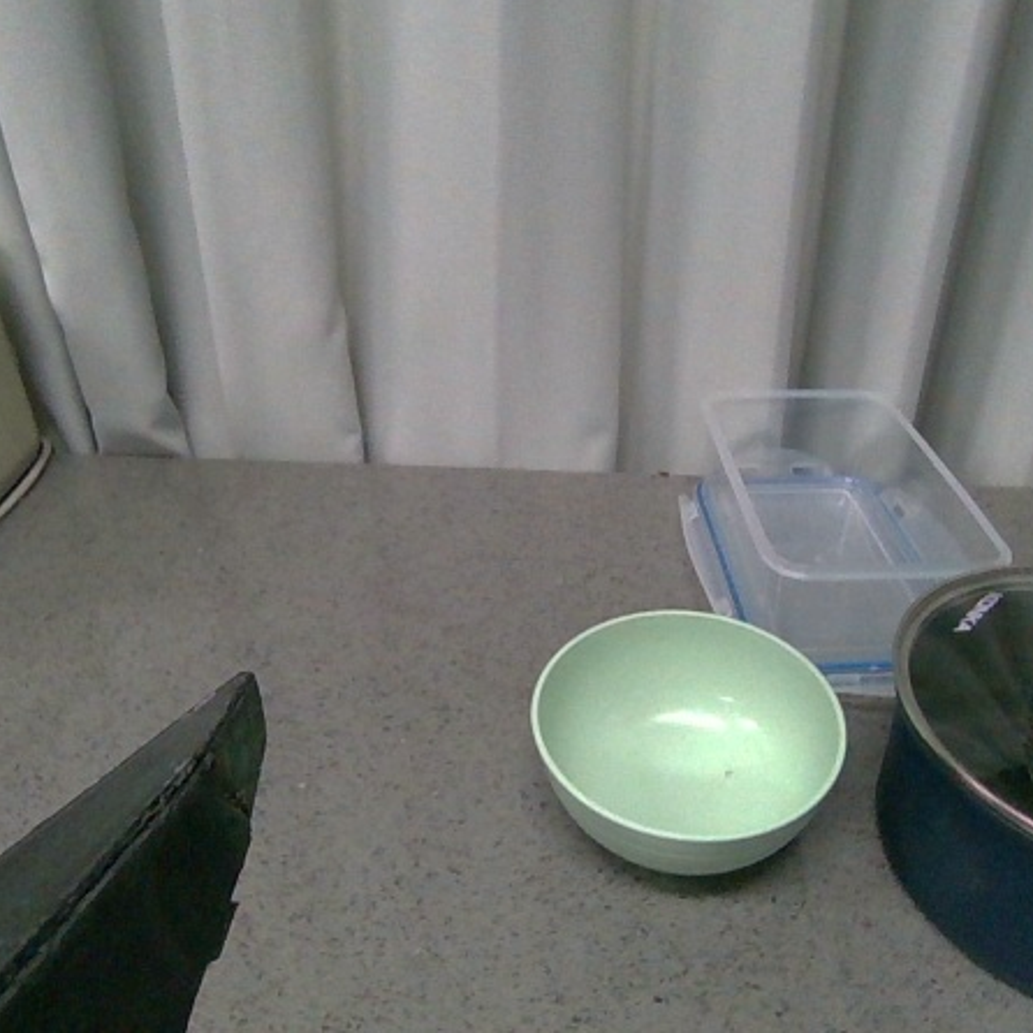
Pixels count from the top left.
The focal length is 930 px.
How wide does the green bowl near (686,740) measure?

I'd say 13 centimeters.

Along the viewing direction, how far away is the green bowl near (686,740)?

It's roughly 44 centimeters from the lens.

